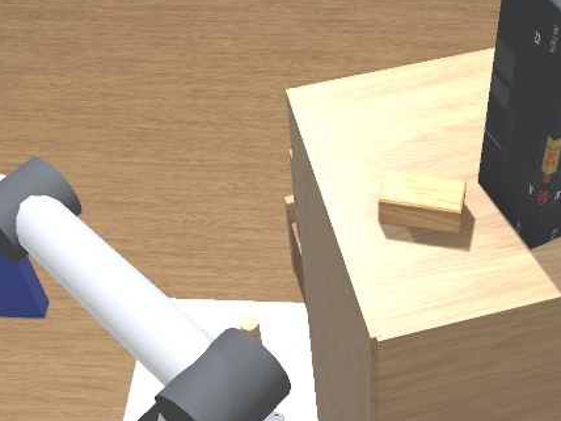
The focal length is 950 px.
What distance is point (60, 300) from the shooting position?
7.852 feet

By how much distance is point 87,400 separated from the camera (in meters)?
2.202

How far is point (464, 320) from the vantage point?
61.4 cm

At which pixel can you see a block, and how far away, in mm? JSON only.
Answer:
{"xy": [421, 201], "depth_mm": 651}

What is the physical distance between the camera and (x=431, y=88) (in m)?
0.759

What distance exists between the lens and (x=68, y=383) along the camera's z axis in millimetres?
2236

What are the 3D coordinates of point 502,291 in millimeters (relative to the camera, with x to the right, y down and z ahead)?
(149, 54, 626)

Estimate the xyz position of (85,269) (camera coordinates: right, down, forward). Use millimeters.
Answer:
(-201, 62, 1001)

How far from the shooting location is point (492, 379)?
2.247ft

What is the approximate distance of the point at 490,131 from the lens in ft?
2.103

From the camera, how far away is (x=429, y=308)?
62.2 centimetres
